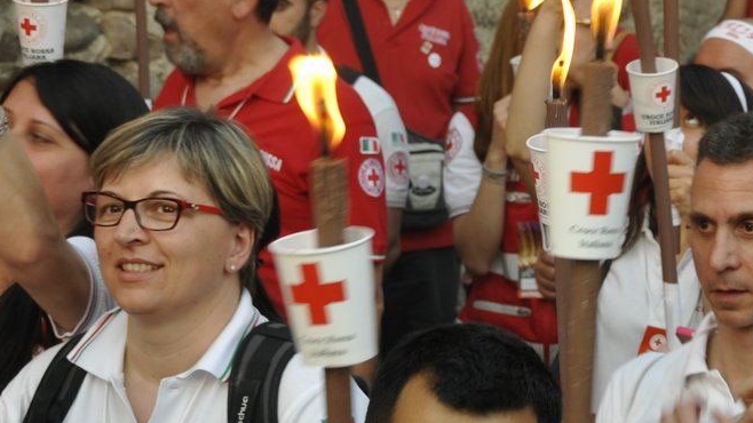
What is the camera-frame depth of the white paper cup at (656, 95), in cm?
375.8
